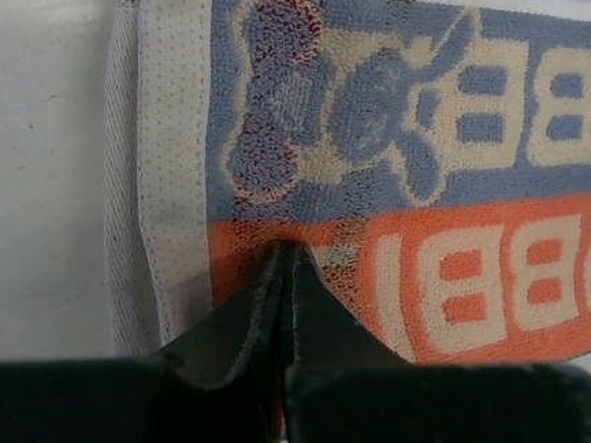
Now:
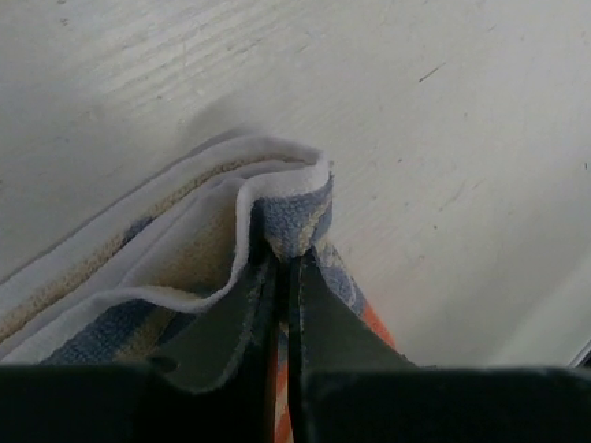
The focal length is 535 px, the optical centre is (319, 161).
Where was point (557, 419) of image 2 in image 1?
on the gripper
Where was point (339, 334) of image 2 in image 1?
on the gripper
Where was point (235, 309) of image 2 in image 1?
on the gripper
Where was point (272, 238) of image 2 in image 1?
moved
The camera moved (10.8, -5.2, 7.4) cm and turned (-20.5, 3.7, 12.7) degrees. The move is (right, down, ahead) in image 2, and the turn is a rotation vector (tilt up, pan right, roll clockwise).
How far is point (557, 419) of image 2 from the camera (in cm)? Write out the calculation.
In image 1: it moves with the camera, so can't triangulate
Depth ≈ 3.1 cm
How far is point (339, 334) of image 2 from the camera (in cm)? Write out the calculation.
In image 1: it moves with the camera, so can't triangulate
Depth ≈ 8.4 cm
